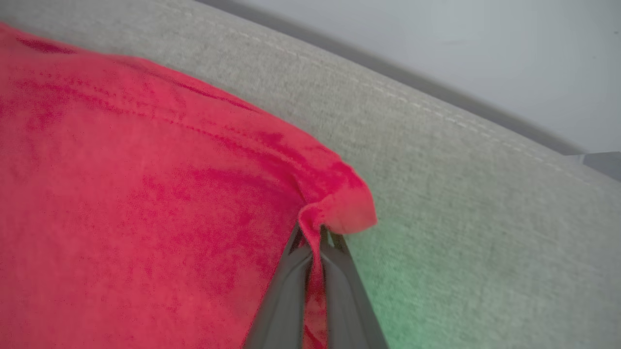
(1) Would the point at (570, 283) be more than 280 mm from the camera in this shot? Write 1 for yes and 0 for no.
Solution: 0
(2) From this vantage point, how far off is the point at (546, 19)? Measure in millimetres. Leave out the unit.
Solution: 135
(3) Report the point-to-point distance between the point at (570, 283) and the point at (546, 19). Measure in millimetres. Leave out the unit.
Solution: 171
